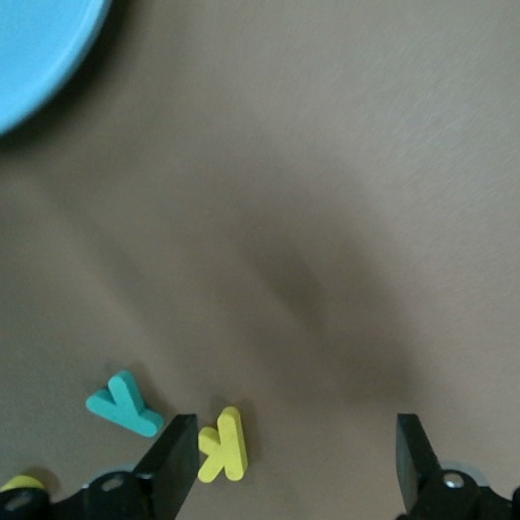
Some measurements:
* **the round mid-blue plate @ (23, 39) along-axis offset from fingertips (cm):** 2.0
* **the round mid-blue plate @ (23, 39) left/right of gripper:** left
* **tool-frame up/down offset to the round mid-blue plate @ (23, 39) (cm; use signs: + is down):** -15.0
